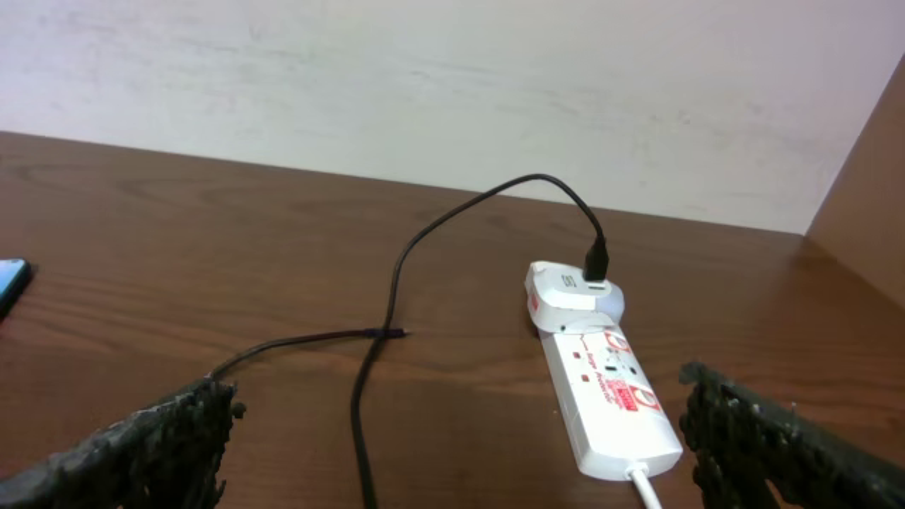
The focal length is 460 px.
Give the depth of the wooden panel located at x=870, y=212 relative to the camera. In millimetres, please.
The depth is 536 millimetres.
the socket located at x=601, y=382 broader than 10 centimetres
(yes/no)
No
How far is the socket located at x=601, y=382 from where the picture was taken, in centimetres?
Depth: 30 centimetres.
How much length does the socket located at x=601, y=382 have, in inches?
It comes to about 6 inches.
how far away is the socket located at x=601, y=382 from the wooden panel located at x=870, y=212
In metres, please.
Somewhere around 0.48 metres.
